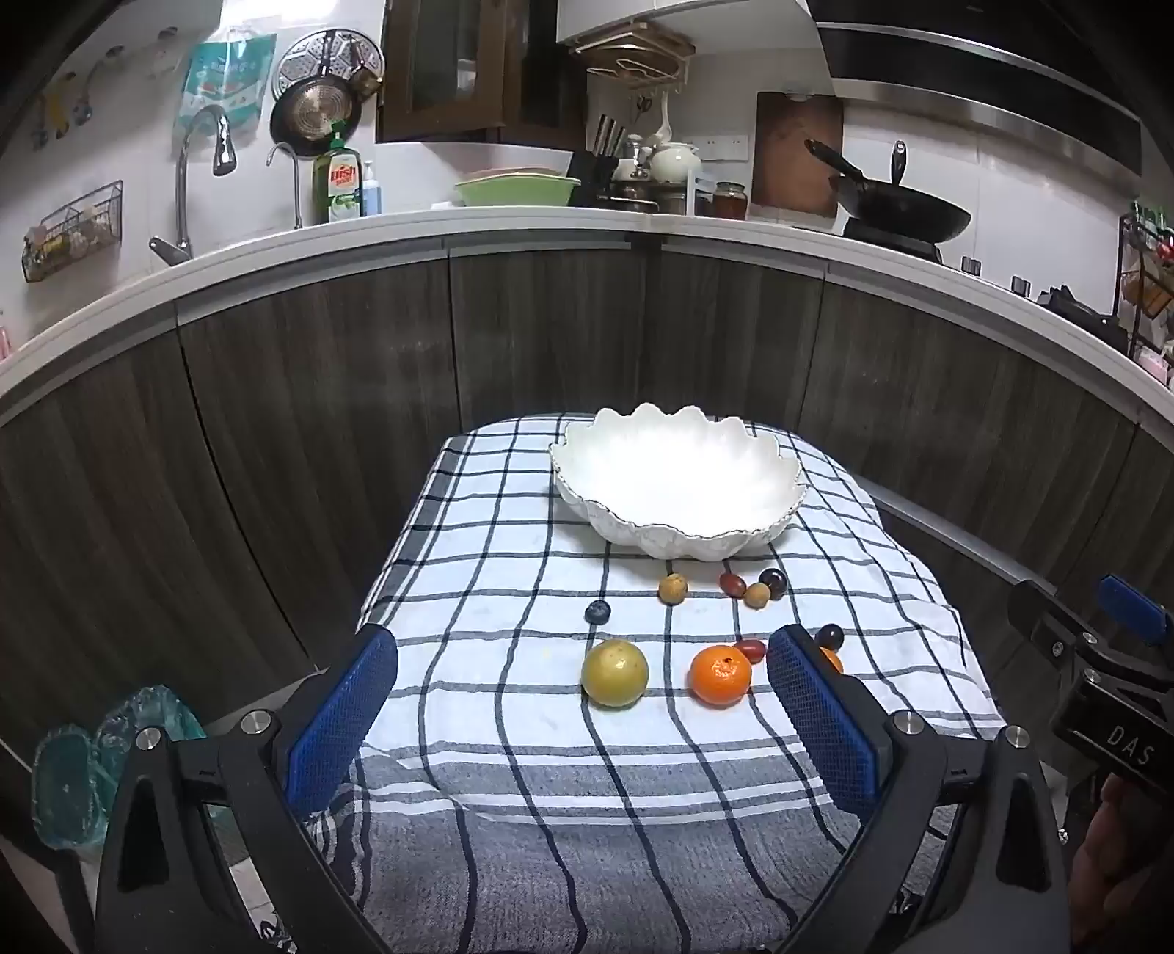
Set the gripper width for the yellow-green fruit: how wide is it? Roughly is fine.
5 cm
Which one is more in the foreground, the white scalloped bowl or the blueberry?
The blueberry
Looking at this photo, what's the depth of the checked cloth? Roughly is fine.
28 cm
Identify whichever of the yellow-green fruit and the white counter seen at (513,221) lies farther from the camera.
The white counter
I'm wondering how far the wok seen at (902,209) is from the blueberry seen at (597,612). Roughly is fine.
88 cm
